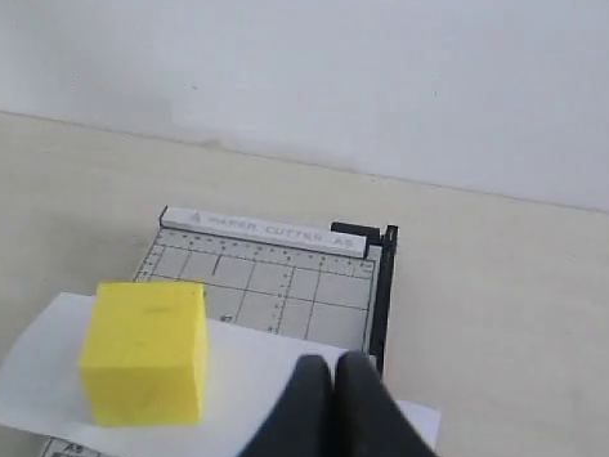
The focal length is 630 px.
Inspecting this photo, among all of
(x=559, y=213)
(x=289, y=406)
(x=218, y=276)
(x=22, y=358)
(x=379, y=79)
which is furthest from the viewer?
(x=559, y=213)

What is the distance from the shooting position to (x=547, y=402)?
0.440 m

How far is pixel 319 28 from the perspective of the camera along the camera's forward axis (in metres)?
0.532

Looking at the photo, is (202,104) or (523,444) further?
(202,104)

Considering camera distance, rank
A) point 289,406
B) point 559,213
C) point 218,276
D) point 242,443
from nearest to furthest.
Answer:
point 289,406, point 242,443, point 218,276, point 559,213

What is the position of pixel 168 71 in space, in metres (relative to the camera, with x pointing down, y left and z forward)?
(-0.146, 0.126, 0.599)

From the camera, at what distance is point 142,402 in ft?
1.193

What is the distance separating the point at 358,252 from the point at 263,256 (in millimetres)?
73

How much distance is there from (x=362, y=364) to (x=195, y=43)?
0.510m

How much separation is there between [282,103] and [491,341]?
11.19 inches

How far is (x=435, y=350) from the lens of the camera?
1.547 feet

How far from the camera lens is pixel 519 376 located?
45.5cm

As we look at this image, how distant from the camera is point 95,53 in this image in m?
0.604

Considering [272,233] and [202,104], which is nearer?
[272,233]

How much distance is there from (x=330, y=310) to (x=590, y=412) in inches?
7.62

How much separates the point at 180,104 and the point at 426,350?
334mm

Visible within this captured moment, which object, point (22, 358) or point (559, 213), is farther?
point (559, 213)

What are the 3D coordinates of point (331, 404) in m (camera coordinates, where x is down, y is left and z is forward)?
(0.027, -0.004, 0.096)

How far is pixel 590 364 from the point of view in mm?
464

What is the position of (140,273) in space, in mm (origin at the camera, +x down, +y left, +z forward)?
(33, 120, 475)

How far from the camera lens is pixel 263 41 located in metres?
0.554

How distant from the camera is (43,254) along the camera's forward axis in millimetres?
537

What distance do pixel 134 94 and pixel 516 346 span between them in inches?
16.56
